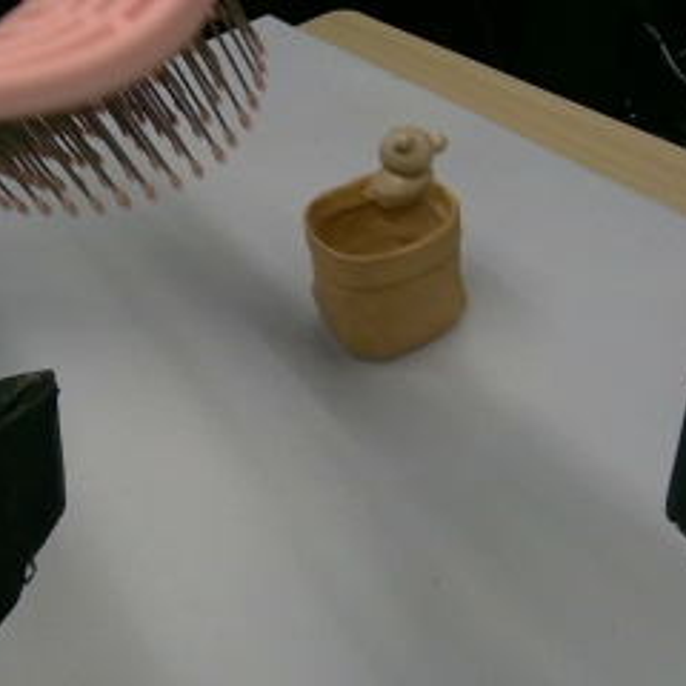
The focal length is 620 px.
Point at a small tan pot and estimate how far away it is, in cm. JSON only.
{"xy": [387, 267], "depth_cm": 29.0}
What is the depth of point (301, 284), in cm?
39.0
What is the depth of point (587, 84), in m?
1.451
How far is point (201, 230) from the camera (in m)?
0.437
